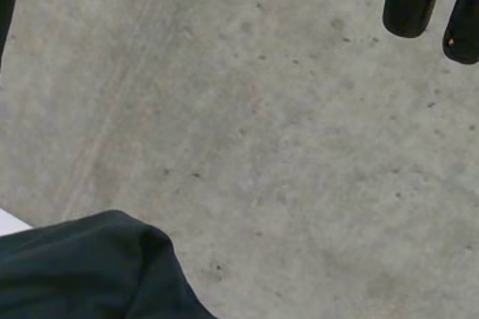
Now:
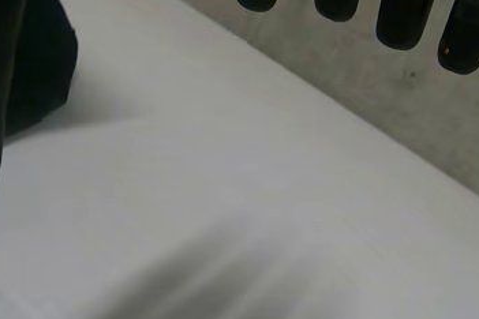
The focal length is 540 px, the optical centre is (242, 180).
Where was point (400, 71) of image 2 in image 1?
[207, 264]
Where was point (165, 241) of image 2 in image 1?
out of view
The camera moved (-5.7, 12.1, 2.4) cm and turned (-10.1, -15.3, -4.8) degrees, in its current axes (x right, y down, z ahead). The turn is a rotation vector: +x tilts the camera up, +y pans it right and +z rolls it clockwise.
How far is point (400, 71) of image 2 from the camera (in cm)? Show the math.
Match in image 1: (207, 264)
Lens distortion: small
Corrected for the turn = (207, 264) rotated by (10.1, 15.3, 4.8) degrees = (350, 171)
Parallax in y = 171 - 71 = 100 px
Pixels from centre = 171 - 180 = -9 px
Depth = (focal length × move down - pixels from centre × move ahead) / parallax = (540 × 12.1 - (-9) × 2.4) / 100 = (6534 - (-21.6)) / 100 = 6555.6 / 100 = 65.6 cm
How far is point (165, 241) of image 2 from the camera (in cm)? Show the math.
Match in image 1: out of view, so can't triangulate
Depth ≈ 38.4 cm
